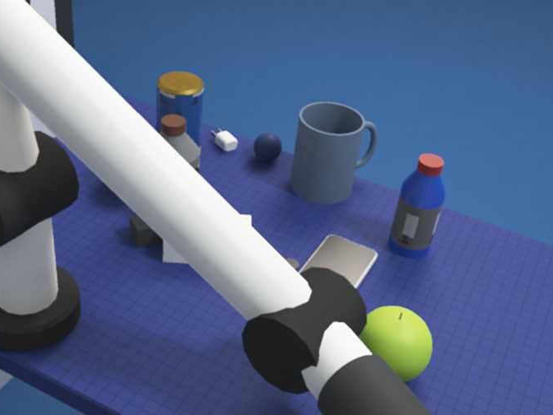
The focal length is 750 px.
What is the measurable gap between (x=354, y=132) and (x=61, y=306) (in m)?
0.44

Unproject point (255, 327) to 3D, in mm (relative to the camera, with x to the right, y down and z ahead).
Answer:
(-19, 110, 689)

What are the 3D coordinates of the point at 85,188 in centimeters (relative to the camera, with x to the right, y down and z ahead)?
(-26.3, -2.7, 102.8)

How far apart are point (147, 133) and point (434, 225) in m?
0.44

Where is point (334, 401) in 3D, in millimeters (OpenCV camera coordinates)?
(49, 165, 641)

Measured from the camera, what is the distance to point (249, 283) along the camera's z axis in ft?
2.21

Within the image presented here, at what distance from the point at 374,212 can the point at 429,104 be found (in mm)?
1688

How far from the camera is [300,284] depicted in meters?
0.70

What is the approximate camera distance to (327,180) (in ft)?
3.39

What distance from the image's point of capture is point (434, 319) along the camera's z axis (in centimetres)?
89.2

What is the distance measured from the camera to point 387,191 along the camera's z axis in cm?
109.8

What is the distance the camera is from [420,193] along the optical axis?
0.92 metres

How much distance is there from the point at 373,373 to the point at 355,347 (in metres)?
0.03

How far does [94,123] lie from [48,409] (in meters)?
0.98

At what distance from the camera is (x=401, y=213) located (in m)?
0.95

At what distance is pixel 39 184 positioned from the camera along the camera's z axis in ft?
2.29

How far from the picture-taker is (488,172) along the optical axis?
2.33m

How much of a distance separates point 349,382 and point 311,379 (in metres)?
0.04
